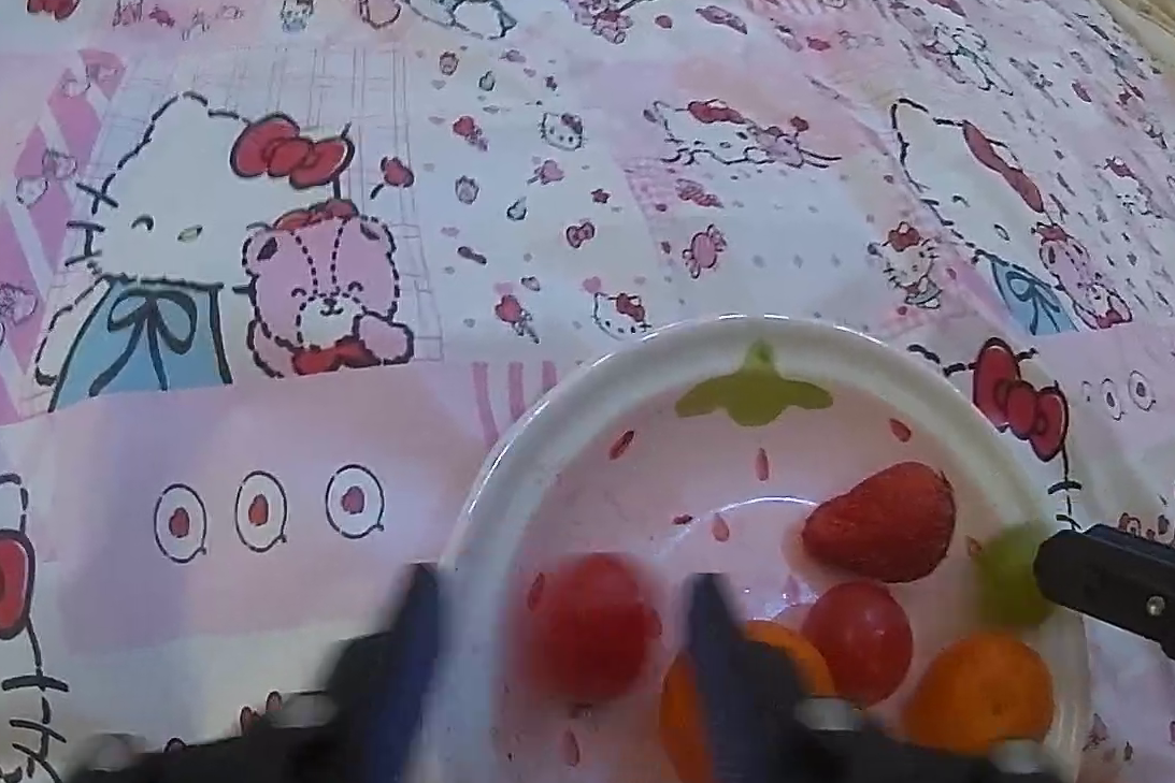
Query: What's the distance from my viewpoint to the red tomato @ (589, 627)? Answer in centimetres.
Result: 14.5 cm
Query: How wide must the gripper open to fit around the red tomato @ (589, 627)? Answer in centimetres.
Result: 3.4 cm
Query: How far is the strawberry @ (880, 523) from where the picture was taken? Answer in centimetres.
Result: 16.5 cm
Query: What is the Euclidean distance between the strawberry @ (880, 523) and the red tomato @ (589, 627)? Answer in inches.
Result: 3.4 in
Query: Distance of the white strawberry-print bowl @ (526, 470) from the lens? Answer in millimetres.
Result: 154 mm
